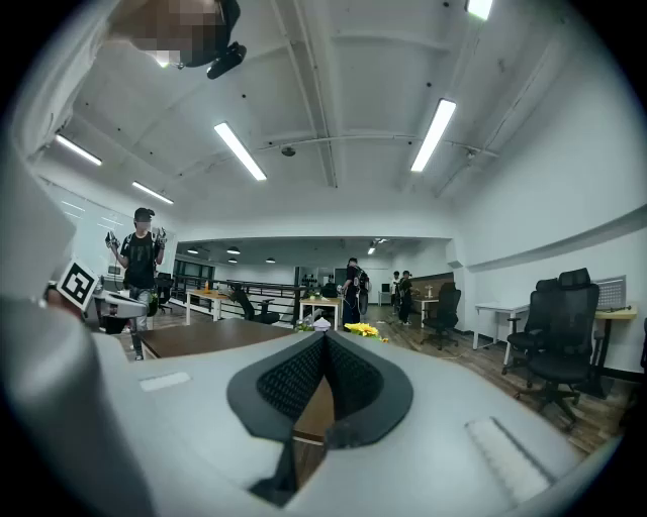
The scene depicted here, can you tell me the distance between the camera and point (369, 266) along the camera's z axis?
5423 millimetres

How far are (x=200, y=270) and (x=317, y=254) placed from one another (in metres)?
4.812

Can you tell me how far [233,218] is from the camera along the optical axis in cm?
366.0

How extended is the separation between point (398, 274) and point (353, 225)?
287.3 centimetres

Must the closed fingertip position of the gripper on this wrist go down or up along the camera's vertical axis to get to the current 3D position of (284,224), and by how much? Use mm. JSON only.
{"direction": "up", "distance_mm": 772}

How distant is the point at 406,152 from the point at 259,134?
8.719 feet

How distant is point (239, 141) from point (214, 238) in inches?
121.58

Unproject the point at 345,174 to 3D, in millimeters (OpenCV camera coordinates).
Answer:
(394, -1728, 2973)

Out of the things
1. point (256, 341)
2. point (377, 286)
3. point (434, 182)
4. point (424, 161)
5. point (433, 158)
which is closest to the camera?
point (256, 341)

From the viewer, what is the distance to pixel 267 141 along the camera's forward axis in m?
2.323

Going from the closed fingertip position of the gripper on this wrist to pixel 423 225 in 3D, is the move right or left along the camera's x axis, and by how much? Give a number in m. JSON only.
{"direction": "right", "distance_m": 2.063}

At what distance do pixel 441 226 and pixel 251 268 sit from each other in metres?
6.139

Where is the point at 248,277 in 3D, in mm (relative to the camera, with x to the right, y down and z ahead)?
(-3039, 840, 5464)

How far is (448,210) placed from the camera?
2.826m

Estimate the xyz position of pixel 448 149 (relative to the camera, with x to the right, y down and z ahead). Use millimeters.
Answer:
(2031, -1768, 1810)

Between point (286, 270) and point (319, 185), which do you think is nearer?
point (319, 185)

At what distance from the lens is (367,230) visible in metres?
3.094

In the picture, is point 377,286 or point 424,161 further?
point 377,286

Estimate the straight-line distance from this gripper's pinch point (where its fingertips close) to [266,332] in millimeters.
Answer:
992

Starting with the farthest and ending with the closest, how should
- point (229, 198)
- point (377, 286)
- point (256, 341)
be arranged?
point (377, 286) → point (229, 198) → point (256, 341)

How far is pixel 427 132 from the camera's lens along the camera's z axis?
1.277 m

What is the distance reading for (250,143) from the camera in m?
2.333

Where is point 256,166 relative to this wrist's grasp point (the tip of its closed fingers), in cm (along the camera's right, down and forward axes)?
(-107.9, -143.9, 191.5)

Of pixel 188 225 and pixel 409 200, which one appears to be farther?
pixel 188 225

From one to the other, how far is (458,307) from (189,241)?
757.2cm

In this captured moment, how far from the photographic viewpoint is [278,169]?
9.795 feet

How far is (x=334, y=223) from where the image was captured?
324.0cm
